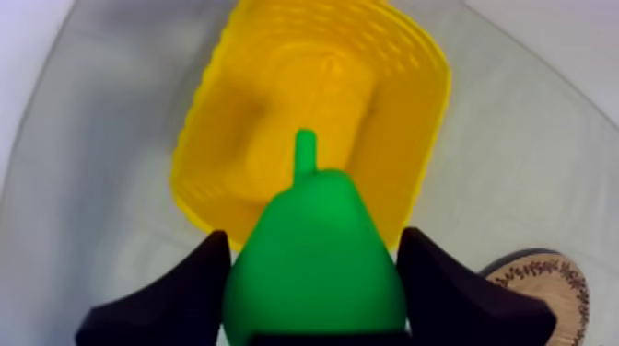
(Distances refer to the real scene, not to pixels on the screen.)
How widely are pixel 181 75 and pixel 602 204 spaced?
2.026 feet

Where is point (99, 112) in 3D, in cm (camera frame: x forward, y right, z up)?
(35.4, -24.1, 7.2)

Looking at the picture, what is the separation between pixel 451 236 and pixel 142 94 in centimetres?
39.2

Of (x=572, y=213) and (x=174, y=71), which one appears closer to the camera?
(x=174, y=71)

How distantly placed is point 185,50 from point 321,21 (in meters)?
0.15

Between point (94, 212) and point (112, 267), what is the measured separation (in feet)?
0.22

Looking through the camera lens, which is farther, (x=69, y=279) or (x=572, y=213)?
(x=572, y=213)

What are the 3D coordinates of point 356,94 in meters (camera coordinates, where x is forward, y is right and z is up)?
(0.372, 0.051, 0.087)

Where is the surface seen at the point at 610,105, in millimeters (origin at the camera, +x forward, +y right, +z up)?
(383, 451, 105)

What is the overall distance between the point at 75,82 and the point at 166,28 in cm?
13.0

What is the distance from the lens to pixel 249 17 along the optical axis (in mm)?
276

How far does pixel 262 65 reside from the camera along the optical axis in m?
0.35

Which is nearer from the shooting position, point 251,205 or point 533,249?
point 251,205

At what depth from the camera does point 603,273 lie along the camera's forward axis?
0.42m

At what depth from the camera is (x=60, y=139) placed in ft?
1.15

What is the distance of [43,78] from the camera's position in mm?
345

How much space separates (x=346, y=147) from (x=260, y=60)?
0.13 meters

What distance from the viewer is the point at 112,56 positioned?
13.88 inches

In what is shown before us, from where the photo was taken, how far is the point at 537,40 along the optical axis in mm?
369

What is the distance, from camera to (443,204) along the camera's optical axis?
393 mm

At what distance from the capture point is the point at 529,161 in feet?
1.31
